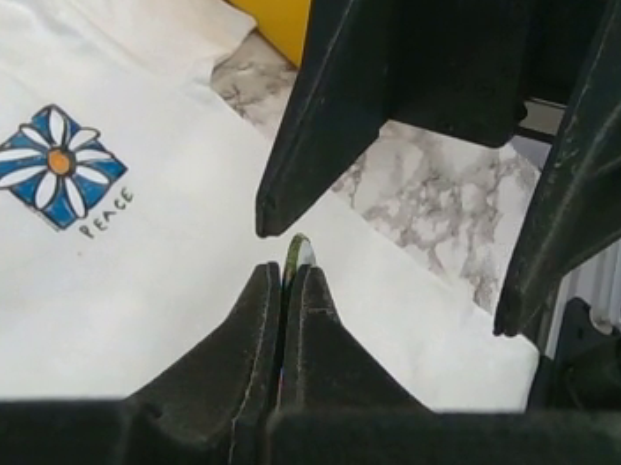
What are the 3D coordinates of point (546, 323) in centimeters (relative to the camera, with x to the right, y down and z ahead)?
(22.1, 8.5, 65.0)

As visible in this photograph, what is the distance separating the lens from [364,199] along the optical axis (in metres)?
0.602

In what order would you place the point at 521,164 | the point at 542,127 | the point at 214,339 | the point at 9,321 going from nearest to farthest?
the point at 214,339 < the point at 542,127 < the point at 9,321 < the point at 521,164

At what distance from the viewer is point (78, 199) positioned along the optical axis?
1.493 ft

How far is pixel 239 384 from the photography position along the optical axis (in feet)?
0.278

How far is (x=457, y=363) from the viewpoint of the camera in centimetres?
55.8

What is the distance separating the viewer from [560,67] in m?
0.196

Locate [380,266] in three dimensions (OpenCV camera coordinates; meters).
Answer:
(0.057, 0.028, 0.569)

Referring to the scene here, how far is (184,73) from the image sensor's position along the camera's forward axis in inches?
21.94

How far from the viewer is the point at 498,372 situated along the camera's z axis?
0.577 m

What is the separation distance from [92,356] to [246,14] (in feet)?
1.163

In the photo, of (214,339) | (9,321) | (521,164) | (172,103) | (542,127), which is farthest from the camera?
(521,164)

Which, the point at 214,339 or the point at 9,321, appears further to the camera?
the point at 9,321

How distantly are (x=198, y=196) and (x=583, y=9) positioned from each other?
1.180 feet

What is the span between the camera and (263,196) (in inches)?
6.41

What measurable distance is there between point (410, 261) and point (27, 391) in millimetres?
323

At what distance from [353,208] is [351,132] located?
1.312 ft

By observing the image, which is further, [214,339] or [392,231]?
[392,231]

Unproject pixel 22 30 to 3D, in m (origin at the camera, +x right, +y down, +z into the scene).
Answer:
(-0.206, -0.144, 0.487)

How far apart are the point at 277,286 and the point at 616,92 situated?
0.080m

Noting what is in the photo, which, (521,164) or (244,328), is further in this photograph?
(521,164)

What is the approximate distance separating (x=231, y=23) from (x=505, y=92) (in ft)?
1.508

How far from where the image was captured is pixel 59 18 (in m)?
0.512
